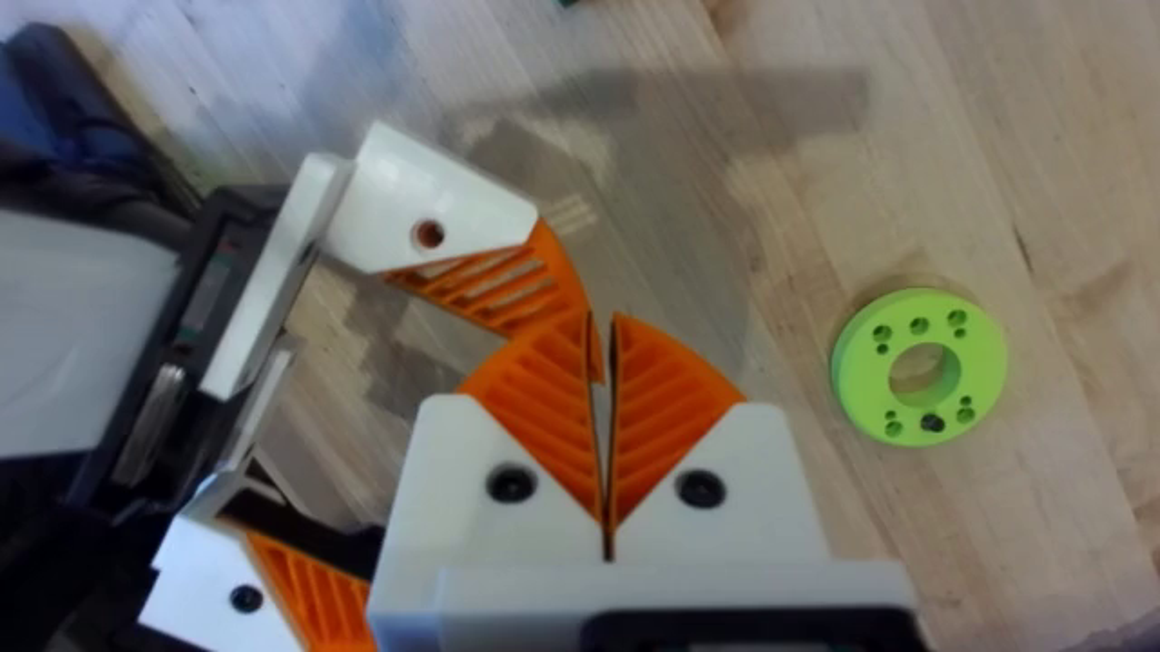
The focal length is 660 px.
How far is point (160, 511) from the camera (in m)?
0.220
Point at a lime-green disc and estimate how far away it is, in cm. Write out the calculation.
Pixel: (916, 410)
Opposite edges: (831, 367), (1005, 367)
Apparent span = 1005 - 831 = 174 px
Physical span ~ 9.0 cm
Distance = focal length * physical span / apparent span = 660 * 9.0 / 174 = 34.1 cm
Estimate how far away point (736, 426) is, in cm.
13.2
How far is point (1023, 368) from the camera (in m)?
0.370
